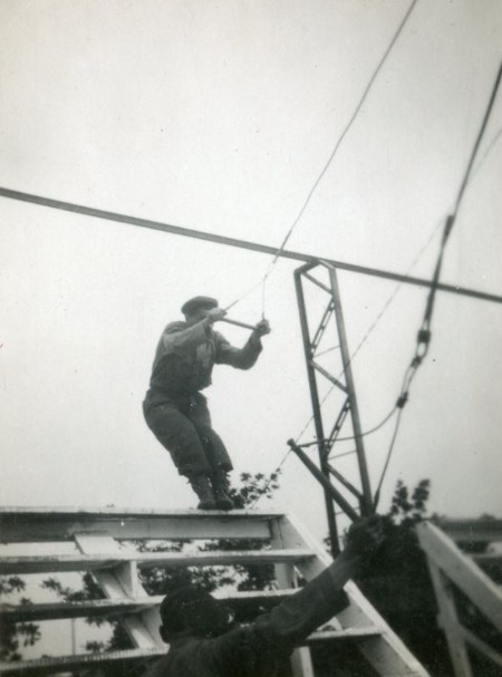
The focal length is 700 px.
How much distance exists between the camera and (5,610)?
10.3ft

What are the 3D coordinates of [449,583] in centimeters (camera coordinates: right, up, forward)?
(74, -92, 261)

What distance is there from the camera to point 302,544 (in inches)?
182

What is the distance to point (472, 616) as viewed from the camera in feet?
29.3

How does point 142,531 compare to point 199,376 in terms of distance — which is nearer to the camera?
point 142,531

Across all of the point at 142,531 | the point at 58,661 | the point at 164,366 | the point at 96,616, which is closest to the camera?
the point at 58,661

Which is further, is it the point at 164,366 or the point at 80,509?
the point at 164,366

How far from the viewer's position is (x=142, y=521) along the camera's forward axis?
4348 millimetres

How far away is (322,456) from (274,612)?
488 cm

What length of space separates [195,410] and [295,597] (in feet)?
11.4

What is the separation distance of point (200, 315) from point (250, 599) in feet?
9.67

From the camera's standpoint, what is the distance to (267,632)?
2.31 metres

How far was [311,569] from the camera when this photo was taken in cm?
444

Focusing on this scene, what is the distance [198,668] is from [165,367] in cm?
347

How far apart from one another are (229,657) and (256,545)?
15716mm

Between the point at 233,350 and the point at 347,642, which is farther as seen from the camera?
the point at 233,350

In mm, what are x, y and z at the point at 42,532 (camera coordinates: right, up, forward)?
(-1210, -1129, 4051)

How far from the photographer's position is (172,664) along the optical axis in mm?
2484

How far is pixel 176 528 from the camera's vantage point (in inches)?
175

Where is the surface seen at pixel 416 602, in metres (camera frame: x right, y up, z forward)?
(3.35, -5.35, 14.08)

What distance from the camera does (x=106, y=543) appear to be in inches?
160

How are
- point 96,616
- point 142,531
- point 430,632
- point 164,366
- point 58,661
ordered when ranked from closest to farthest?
point 58,661, point 96,616, point 142,531, point 164,366, point 430,632

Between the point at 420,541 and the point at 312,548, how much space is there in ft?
6.77
